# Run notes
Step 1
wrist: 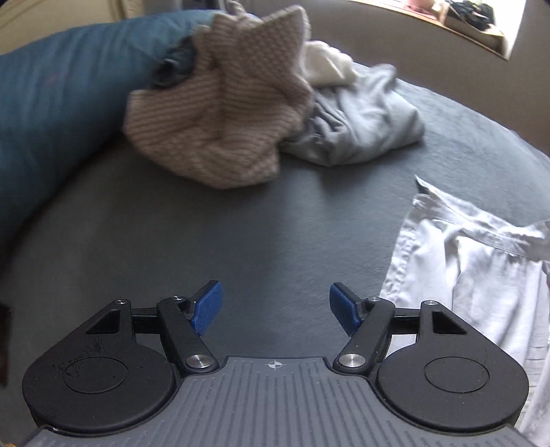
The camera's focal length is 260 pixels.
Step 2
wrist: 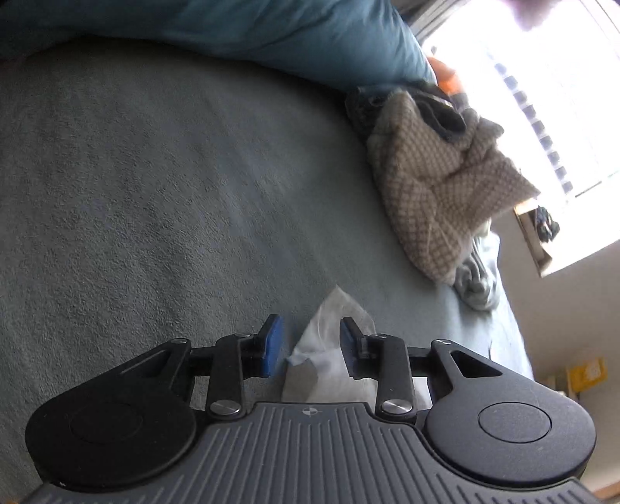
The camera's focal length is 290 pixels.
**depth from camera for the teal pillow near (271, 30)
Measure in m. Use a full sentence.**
The photo places the teal pillow near (271, 30) at a depth of 0.251 metres.

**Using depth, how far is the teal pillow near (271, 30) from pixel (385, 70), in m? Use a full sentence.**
The teal pillow near (271, 30) and pixel (385, 70) are 0.233 metres apart.

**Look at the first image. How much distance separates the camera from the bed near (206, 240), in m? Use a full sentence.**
The range from the camera to the bed near (206, 240) is 0.331 metres.

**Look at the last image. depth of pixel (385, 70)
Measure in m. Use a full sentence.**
From where the picture was taken, pixel (385, 70) is about 0.401 metres away.

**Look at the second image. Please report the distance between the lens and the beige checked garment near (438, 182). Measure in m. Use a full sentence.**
The range from the camera to the beige checked garment near (438, 182) is 0.437 metres.

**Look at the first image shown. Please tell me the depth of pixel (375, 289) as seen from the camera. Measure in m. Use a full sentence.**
Along the camera's viewing axis, pixel (375, 289) is 0.288 metres out.

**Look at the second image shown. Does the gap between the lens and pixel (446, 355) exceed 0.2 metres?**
No.

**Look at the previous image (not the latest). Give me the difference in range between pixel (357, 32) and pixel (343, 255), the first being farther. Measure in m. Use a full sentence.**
How much farther pixel (357, 32) is than pixel (343, 255) from the camera: 0.662 metres.

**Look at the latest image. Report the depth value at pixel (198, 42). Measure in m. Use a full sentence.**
The camera's distance to pixel (198, 42) comes out to 0.230 metres.

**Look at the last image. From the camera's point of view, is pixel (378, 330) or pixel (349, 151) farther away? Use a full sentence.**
For pixel (349, 151) versus pixel (378, 330), the deeper object is pixel (349, 151).

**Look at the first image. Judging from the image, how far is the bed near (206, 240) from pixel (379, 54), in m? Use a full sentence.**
Taking depth into account, the bed near (206, 240) and pixel (379, 54) are 1.289 metres apart.

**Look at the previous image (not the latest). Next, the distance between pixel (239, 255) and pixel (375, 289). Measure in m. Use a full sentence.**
The segment joining pixel (239, 255) and pixel (375, 289) has a length of 0.174 metres.

